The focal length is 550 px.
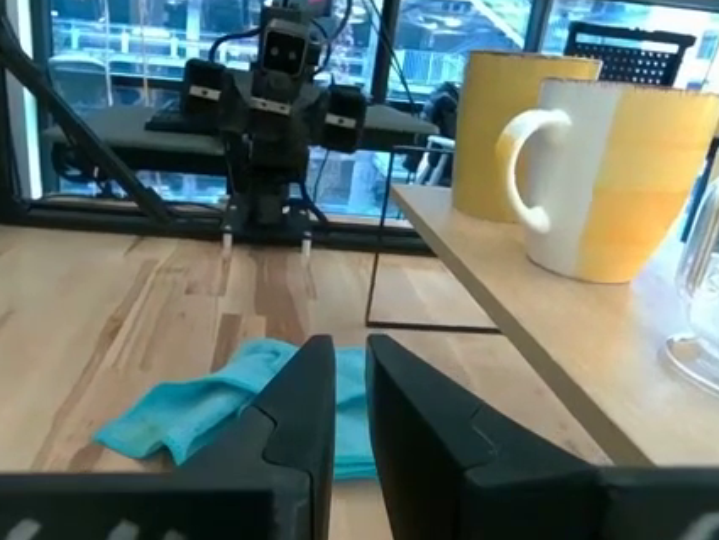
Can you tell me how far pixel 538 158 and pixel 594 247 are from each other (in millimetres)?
56

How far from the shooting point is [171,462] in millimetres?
335

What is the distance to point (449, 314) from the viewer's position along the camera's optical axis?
62.2 cm

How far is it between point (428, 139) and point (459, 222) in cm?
78.4

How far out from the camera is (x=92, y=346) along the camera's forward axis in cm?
44.9

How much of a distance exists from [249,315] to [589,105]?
0.37 meters

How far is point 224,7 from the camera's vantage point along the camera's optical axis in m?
3.44

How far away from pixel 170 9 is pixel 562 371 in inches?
151.21

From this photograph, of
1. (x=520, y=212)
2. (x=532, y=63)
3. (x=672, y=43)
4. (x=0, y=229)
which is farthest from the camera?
(x=672, y=43)

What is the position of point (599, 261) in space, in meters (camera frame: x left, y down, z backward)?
(-0.128, -0.005, -0.309)

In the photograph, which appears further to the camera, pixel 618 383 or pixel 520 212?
pixel 520 212

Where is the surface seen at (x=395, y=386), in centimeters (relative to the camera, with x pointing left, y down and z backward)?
(-0.5, 1.8, -8.4)

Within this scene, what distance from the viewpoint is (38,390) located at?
38.1 centimetres

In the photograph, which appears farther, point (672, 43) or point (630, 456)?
point (672, 43)

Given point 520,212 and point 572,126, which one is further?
point 520,212

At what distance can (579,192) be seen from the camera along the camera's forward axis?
0.967ft

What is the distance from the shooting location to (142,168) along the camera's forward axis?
1.08 meters

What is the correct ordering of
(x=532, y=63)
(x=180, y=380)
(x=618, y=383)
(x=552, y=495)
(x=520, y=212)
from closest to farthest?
(x=552, y=495)
(x=618, y=383)
(x=520, y=212)
(x=532, y=63)
(x=180, y=380)

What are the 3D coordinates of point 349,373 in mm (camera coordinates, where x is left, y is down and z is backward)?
(9, 79, -427)

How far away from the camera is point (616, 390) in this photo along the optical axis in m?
0.21

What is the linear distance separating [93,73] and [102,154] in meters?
3.31

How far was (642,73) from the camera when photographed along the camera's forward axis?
231.4cm
